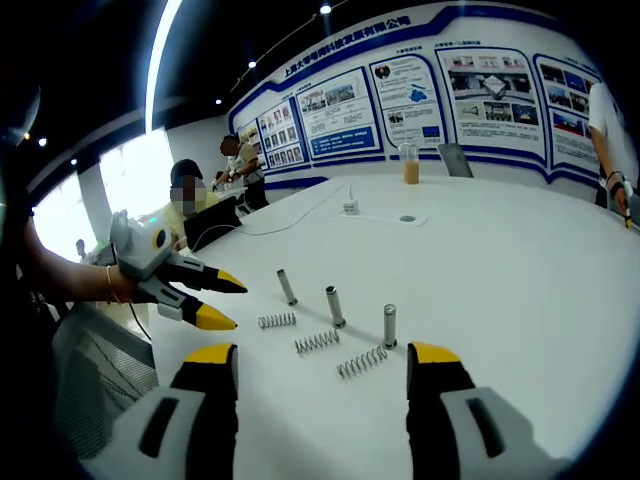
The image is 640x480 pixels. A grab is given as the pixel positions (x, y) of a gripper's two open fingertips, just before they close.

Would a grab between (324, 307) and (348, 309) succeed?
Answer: Yes

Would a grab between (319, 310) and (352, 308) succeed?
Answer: Yes

